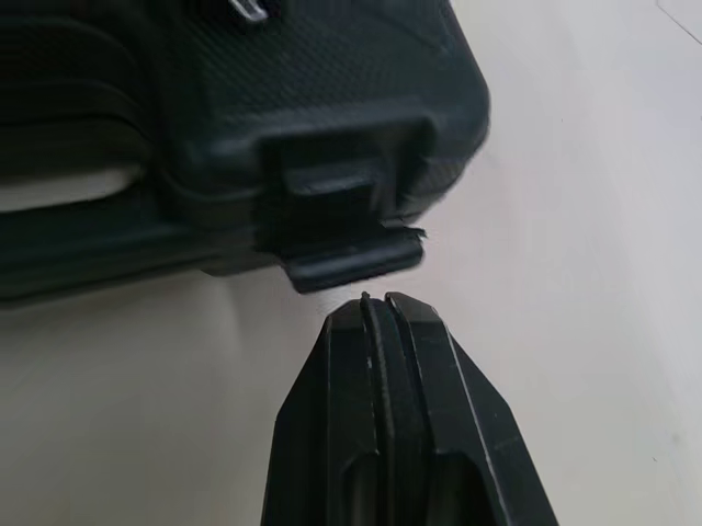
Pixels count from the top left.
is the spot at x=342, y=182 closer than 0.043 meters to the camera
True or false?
False

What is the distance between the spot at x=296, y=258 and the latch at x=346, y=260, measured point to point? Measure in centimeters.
Around 1.0 centimeters

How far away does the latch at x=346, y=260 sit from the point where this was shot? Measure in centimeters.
Around 8.4 centimeters

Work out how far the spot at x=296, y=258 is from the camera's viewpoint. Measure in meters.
Around 0.083 meters

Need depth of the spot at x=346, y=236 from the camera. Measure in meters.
Around 0.084 meters

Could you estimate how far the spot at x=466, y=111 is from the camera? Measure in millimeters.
Around 73 millimeters

